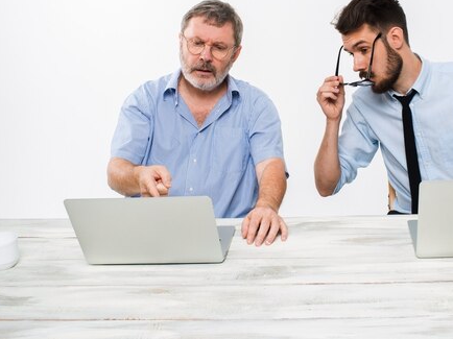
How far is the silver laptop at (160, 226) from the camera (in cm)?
114.5
